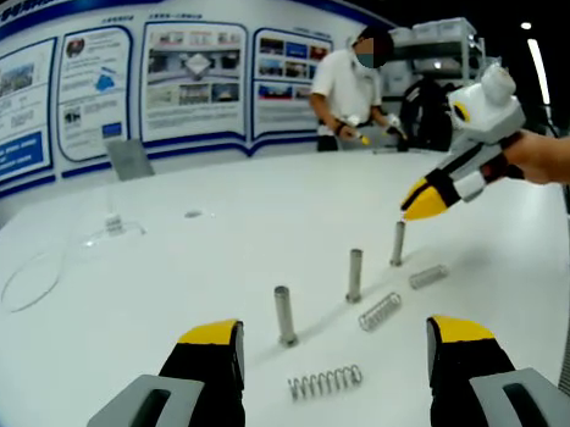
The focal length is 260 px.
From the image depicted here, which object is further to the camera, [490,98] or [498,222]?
[498,222]

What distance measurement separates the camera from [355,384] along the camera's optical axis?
0.16 metres

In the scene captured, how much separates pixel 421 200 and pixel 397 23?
3929 millimetres

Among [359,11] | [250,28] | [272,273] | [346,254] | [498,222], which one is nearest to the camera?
[272,273]

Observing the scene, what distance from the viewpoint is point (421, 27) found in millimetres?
1756

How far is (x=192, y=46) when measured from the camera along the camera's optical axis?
5.724 feet

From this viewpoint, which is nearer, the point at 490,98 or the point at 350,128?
the point at 490,98

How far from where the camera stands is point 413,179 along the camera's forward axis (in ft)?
2.44

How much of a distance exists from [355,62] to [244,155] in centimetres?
134.8

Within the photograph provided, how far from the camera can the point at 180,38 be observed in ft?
5.45

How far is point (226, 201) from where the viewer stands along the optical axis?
59.8 centimetres

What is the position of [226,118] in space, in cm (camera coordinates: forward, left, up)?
(214.0, 53.9, 81.7)

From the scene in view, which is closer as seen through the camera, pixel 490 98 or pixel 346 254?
pixel 490 98

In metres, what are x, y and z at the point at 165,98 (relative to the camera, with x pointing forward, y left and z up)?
(1.799, 1.010, 0.901)

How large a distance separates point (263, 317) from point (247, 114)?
224.0 centimetres

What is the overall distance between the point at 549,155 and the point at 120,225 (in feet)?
2.13

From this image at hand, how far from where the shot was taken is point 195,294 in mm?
276

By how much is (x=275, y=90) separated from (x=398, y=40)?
4.593 feet

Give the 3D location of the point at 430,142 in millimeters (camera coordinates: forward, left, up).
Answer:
(2084, -1345, 672)

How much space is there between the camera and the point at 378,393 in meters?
0.15

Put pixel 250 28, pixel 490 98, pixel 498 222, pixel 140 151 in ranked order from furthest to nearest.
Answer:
pixel 250 28 > pixel 140 151 > pixel 498 222 > pixel 490 98

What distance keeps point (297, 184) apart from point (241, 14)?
209.0 cm

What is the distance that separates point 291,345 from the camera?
20.5 cm
